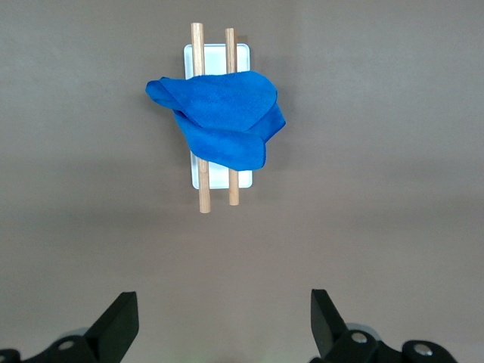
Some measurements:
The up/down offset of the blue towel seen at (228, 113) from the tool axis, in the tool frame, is 13.2 centimeters up.
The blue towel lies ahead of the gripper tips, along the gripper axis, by 21.4 centimeters.
